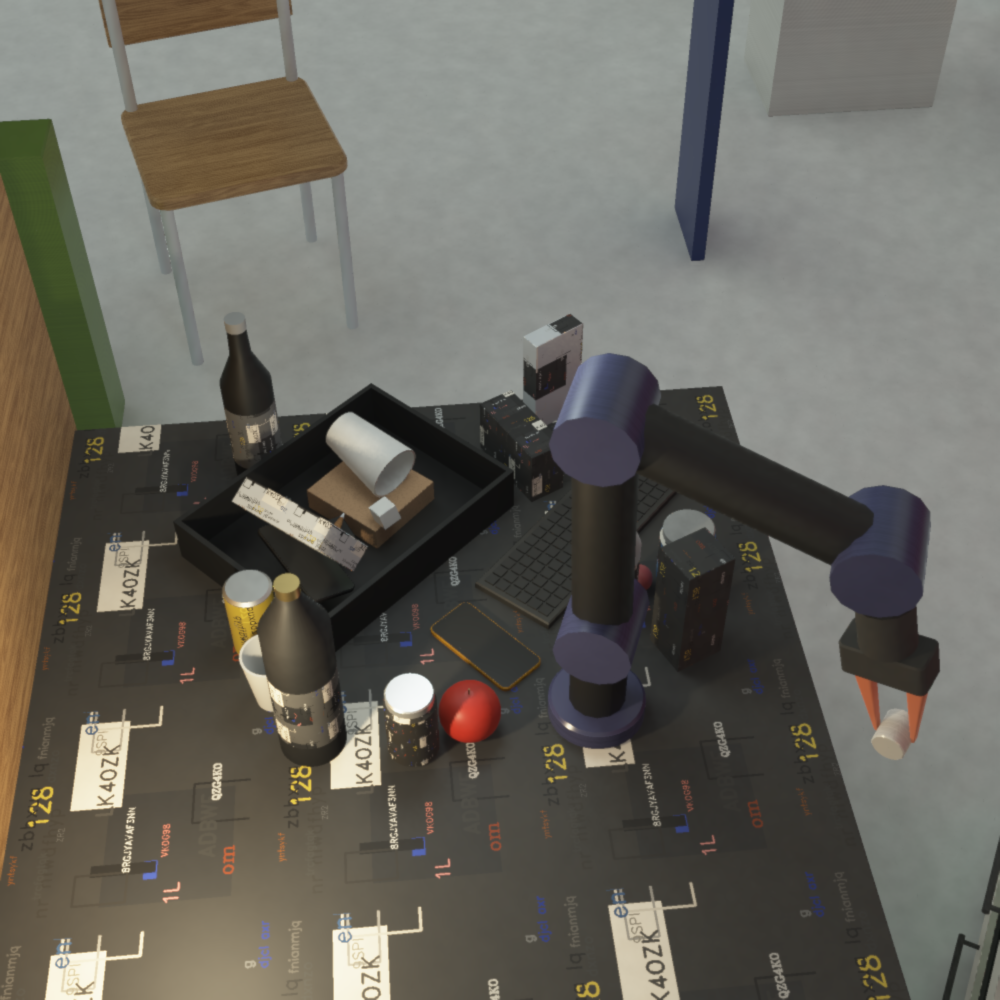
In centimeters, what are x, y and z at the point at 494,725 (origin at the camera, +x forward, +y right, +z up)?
(184.5, -0.7, -29.0)

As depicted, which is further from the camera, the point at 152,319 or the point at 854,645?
the point at 152,319

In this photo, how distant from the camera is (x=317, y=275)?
3.613 meters

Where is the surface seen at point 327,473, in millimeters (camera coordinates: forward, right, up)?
(2224, -268, 41)

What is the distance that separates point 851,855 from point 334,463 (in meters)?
0.976

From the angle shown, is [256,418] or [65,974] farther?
[256,418]

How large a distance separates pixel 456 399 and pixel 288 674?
64.45 inches

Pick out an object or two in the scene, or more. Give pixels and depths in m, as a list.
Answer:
- phone [307, 565]: 2.005 m
- bottle [302, 675]: 1.715 m

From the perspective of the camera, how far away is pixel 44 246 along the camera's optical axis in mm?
2802

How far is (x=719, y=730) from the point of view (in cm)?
188.6

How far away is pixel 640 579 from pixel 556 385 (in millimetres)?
387

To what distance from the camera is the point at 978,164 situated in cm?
394.2

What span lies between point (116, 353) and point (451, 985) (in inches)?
84.98

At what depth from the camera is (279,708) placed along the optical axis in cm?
177.7

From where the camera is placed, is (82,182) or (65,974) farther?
(82,182)

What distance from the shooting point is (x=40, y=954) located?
1.673m

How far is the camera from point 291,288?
3577mm

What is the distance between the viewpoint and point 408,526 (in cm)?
214.4
